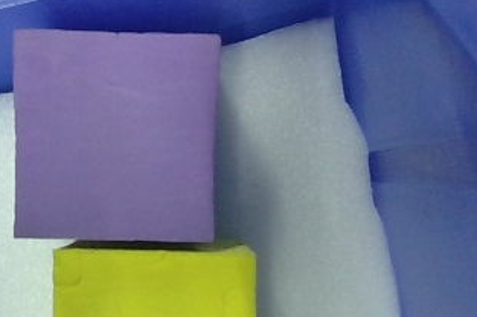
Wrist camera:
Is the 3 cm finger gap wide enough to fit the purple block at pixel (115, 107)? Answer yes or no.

no

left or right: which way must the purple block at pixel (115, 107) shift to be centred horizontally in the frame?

right

